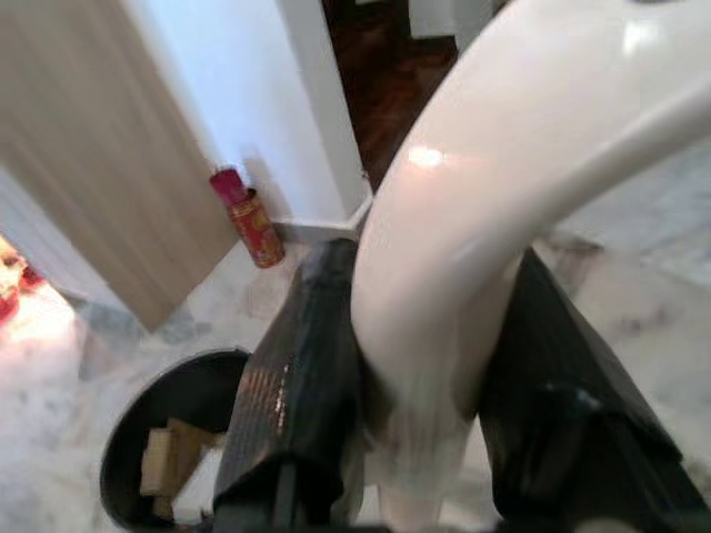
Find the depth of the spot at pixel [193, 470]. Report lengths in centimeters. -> ~74.7 cm
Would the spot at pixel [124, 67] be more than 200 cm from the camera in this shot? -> no
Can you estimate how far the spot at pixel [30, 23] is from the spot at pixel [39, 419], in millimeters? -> ~891 mm
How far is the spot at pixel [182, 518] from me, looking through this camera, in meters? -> ~0.670 m
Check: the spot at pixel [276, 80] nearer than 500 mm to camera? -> no
